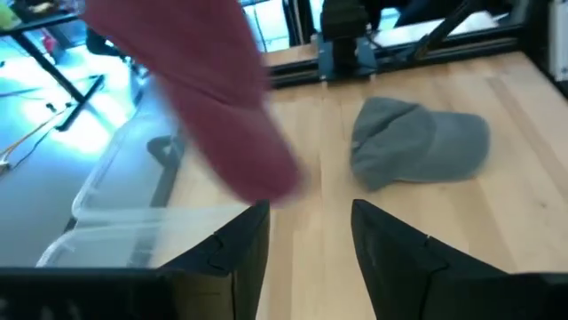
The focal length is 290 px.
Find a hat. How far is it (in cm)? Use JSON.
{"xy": [417, 145], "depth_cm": 42.6}
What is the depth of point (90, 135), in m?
2.146
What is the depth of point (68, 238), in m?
0.338
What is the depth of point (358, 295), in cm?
36.5
